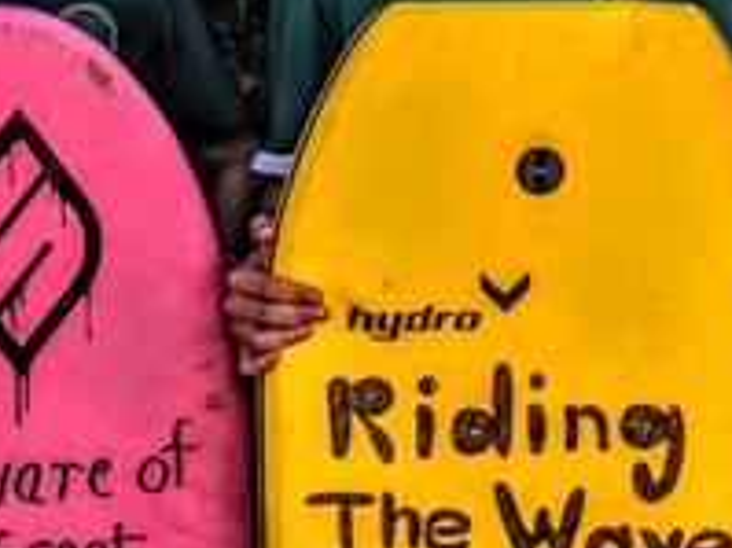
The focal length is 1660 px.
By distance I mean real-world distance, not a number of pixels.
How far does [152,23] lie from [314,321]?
1.52ft

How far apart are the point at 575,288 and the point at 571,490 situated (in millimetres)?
237

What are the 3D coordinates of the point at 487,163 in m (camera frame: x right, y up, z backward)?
(0.14, 0.13, -1.95)

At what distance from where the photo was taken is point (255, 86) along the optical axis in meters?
2.68

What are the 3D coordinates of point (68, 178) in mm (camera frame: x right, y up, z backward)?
(-359, 115, -1982)

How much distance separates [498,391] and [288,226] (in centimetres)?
31

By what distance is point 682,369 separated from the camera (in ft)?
6.48

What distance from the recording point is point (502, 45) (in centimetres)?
192

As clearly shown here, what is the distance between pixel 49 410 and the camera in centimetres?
201

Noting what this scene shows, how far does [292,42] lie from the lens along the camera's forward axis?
2.00 m

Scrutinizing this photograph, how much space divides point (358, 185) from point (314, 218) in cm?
6

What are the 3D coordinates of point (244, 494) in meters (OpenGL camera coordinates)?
(-0.15, -0.27, -2.05)

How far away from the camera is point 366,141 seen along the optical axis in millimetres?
1925

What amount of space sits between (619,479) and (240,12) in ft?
3.37

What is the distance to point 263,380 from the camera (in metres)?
1.95

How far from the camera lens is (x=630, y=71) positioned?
194cm

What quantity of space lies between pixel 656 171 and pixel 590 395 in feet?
0.90

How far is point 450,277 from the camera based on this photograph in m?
1.95
